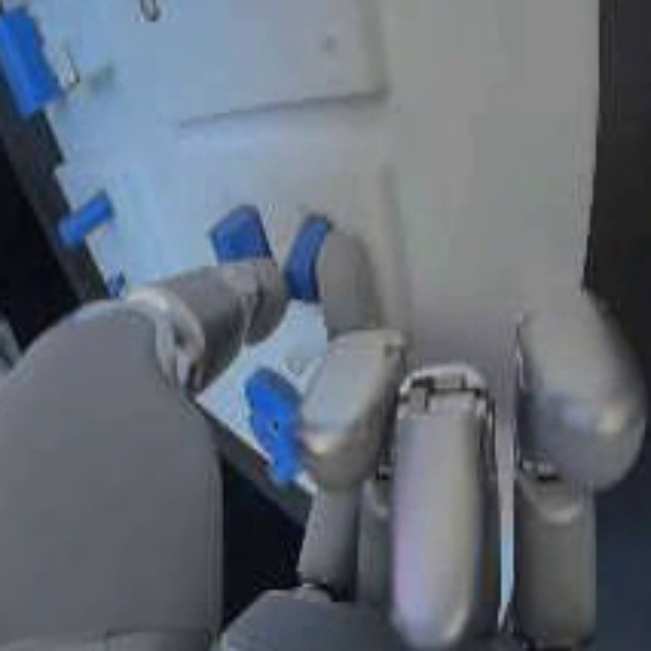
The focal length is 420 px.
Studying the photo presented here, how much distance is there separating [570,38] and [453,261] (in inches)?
2.31

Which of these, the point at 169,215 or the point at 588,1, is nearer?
the point at 588,1

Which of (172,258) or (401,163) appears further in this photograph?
(172,258)

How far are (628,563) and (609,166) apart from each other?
12.3 centimetres

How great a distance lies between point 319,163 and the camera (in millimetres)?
128

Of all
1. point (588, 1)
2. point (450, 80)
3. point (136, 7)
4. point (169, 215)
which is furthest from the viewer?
point (169, 215)

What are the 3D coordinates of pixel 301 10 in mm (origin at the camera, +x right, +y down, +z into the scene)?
(-5, -66, 98)

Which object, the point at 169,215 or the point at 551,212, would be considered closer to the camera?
the point at 551,212

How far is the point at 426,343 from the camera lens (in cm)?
14.1

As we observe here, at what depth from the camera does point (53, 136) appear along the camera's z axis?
30.8 cm

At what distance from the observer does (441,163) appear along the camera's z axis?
10.5 centimetres

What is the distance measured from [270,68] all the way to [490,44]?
6.2 cm

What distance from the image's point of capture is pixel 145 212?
0.23 meters

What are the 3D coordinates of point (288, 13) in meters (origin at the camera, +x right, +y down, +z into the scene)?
(-0.008, -0.067, 0.100)

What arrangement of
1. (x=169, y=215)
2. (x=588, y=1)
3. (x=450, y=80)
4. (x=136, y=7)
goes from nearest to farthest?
(x=588, y=1) → (x=450, y=80) → (x=136, y=7) → (x=169, y=215)

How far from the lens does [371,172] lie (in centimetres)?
11.7

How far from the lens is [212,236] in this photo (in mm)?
150

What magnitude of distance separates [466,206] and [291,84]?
55 millimetres

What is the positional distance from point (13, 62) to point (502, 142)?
11.03 inches

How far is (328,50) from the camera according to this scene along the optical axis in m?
0.10

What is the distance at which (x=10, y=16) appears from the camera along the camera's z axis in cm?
19.1

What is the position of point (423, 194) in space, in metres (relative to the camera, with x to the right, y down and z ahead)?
(0.027, -0.029, 0.113)

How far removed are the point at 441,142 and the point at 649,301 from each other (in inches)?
2.40
